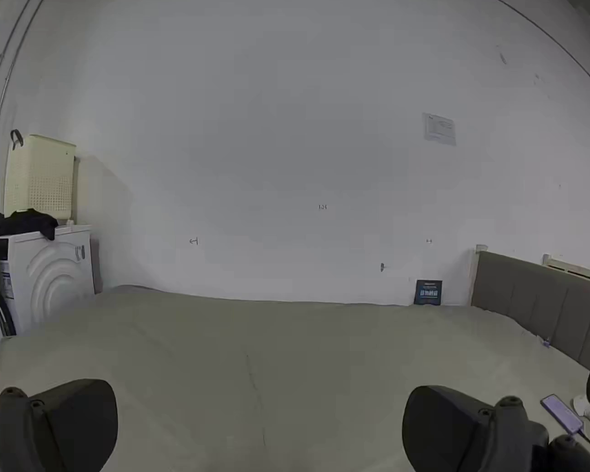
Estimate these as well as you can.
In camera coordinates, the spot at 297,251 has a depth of 1.27 m.
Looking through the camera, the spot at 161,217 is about 1.23 m away.
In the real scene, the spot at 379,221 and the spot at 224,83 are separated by 1.09 m, point to point.
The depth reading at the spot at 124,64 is 1.15 m.
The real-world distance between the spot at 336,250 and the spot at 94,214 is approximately 1.39 m.
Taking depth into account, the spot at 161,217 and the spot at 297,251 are 0.74 m apart.
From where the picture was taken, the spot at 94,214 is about 1.21 m away.
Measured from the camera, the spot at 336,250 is 1.28 m away.
